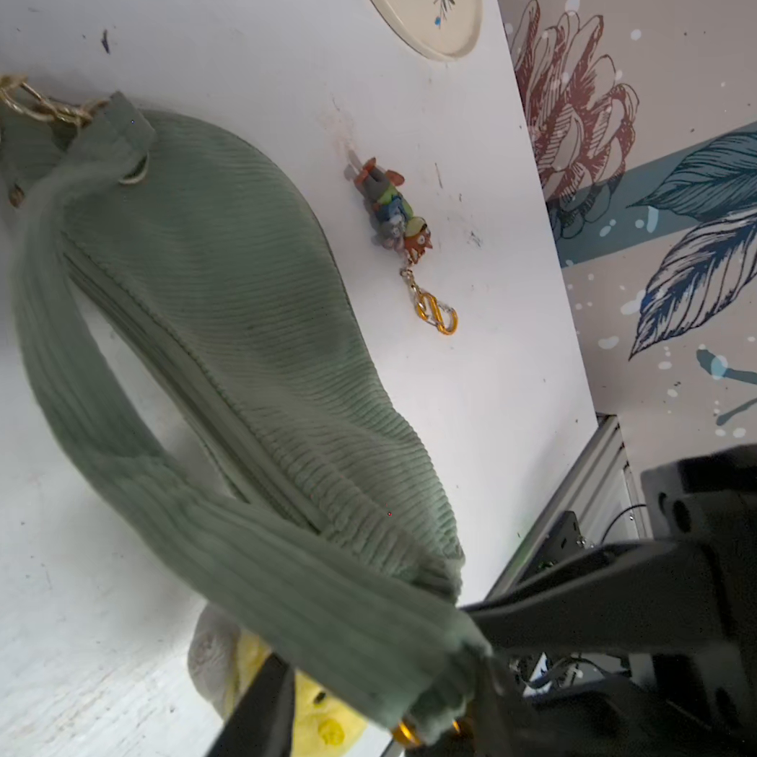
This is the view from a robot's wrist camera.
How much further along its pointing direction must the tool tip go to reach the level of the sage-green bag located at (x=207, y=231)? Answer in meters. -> 0.195 meters.
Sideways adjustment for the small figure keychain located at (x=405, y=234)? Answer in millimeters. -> Right 13 millimeters.
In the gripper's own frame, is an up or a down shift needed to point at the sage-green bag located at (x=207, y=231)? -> Up.
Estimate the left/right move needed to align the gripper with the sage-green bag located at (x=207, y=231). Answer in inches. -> Left 3.6 inches.
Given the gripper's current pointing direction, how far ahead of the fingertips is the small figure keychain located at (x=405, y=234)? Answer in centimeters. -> 32.8 centimeters.
